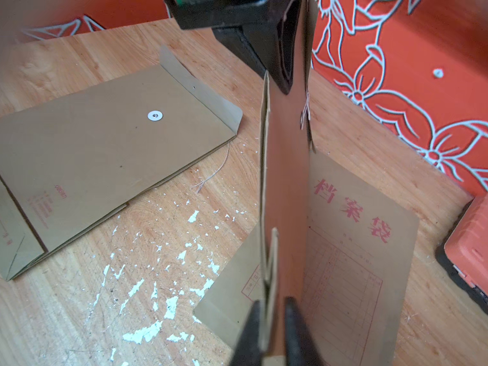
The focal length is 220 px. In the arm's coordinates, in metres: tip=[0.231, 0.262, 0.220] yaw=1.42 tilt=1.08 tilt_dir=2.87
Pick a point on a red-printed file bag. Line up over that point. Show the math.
Red-printed file bag: at (356, 267)
Going straight down, the gripper lands at: (275, 311)
Error right in the picture ≈ 0.174 m
Error up in the picture ≈ 0.082 m
Picture right, in the arm's axes = (cos(yaw), sin(yaw)) = (cos(1.42), sin(1.42)) = (0.150, 0.989)
Picture up, in the arm's axes = (-sin(yaw), cos(yaw)) = (-0.989, 0.150)
Move = error right × picture right + error up × picture up = 0.174 × (0.150, 0.989) + 0.082 × (-0.989, 0.150) = (-0.055, 0.184) m
Goal = tip + move = (0.231, 0.262) + (-0.055, 0.184) = (0.176, 0.446) m
Distance to move = √((-0.055)² + 0.184²) = 0.192 m
Lined up before the move (within 0.02 m)? 0.192 ≥ 0.02, so no
